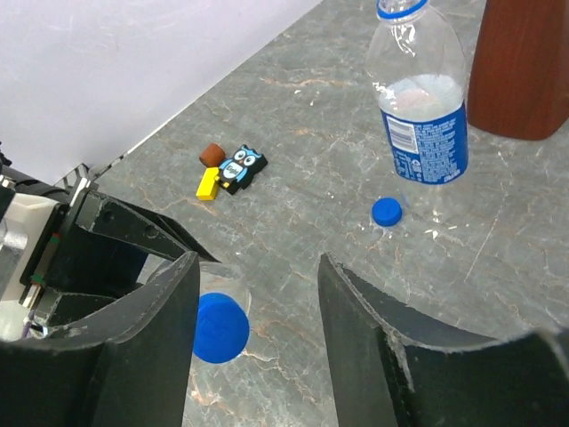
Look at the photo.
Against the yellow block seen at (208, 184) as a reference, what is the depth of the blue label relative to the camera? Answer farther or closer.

Closer.

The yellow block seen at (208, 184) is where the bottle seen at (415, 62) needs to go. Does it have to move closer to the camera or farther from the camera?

Farther.

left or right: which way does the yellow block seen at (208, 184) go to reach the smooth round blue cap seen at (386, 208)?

Right.

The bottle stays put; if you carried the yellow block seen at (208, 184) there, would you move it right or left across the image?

Right.

